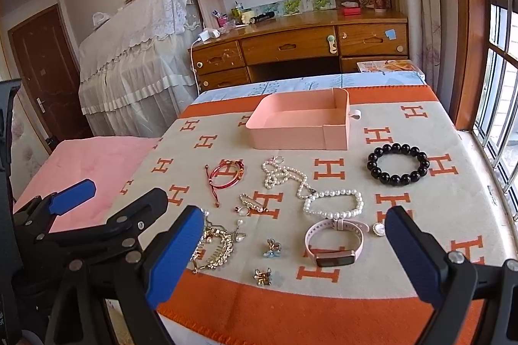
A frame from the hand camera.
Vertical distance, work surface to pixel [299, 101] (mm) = 23
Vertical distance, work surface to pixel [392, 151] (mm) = 0
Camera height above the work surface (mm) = 253
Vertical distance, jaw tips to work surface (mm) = 147
